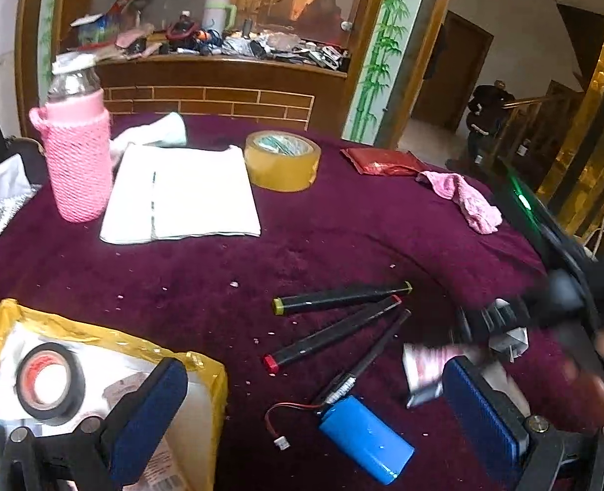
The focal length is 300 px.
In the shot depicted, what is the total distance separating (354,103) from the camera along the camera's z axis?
121.4cm

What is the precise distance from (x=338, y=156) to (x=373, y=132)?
887 mm

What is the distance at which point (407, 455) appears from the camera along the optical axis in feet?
0.529

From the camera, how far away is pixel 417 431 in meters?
0.190

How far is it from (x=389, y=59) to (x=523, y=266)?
3.485 feet

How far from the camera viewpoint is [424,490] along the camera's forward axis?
15.2cm

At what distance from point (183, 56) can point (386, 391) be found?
1.115 m

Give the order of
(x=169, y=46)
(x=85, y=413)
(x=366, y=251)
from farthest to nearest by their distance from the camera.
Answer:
(x=169, y=46) → (x=366, y=251) → (x=85, y=413)

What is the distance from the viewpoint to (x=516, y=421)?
58mm

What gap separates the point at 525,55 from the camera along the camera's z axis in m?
3.081

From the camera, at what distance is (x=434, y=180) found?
0.531m

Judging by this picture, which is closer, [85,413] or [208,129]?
[85,413]

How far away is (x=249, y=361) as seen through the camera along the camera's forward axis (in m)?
0.215

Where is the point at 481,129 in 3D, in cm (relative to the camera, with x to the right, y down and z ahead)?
(180.7, -122.7, 255.7)

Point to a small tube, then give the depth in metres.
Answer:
(171,489), 0.114 metres

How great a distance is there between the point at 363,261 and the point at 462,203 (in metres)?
0.293

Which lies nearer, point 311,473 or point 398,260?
point 311,473

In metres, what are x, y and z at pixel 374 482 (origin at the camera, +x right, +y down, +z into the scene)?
(0.049, 0.160, 0.156)
